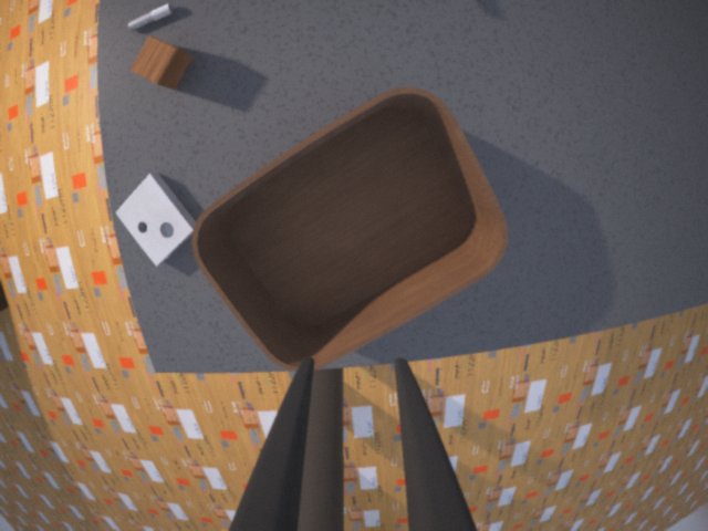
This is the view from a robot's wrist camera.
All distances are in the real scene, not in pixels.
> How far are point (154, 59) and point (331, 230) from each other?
21.2 cm
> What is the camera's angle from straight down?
18 deg
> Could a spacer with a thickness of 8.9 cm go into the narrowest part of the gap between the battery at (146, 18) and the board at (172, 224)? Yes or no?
yes
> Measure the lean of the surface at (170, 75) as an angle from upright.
0 deg
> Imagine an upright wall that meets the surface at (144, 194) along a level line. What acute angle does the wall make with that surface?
90 deg
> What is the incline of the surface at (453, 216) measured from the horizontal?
0 deg
